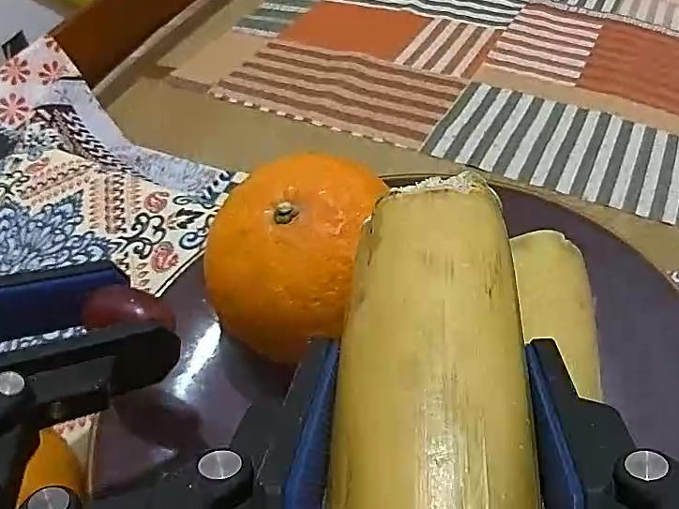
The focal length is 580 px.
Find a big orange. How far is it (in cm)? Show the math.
Pixel: (283, 239)
Edge pixels: (253, 349), (316, 154)
Size in the image = sqrt((316 - 253)^2 + (349 - 154)^2) = 205 px
Physical size: about 6.0 cm
Distance = focal length * physical size / size in the image = 580 * 6.0 / 205 = 17.0 cm
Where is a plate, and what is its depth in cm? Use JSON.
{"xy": [664, 370], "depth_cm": 16.1}
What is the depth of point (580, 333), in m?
0.15
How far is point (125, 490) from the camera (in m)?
0.14
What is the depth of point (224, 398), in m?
0.17
